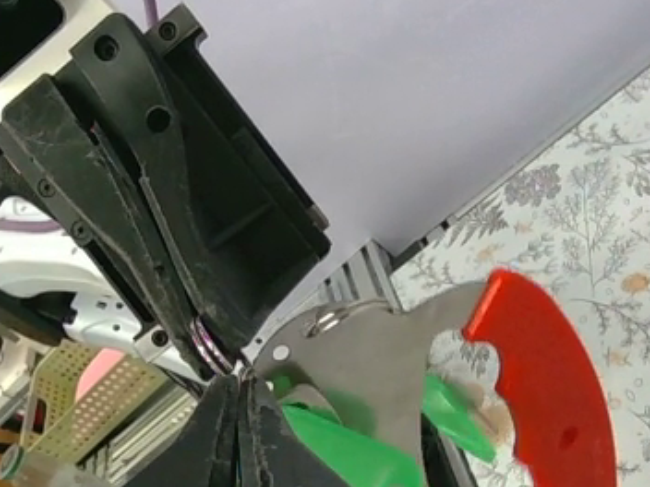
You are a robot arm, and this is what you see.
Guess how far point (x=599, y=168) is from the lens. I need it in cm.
70.4cm.

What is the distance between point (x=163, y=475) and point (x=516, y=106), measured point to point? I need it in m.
0.786m.

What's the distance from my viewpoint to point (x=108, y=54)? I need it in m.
0.223m.

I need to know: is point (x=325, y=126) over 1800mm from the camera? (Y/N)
N.

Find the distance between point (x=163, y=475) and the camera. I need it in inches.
3.4in.

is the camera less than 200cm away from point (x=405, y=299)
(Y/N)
Y.

